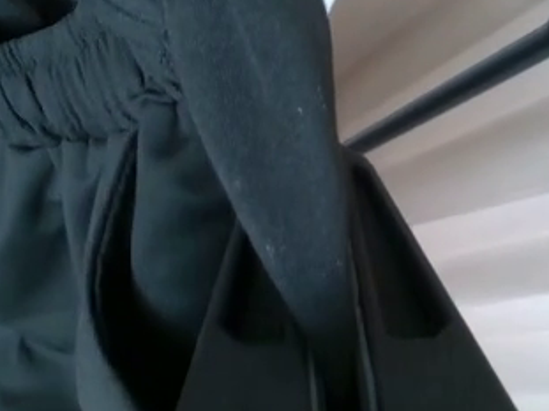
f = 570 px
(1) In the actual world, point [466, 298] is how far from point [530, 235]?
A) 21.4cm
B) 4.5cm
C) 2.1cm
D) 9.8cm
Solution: A
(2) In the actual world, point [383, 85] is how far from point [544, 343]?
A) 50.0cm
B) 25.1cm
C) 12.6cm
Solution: A
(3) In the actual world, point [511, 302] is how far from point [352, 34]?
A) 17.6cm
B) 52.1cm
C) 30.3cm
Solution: B
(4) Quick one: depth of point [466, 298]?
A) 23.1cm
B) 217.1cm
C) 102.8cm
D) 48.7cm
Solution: C
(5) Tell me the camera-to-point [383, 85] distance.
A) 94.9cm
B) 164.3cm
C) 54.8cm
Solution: A
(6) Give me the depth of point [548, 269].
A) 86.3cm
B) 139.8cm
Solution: A
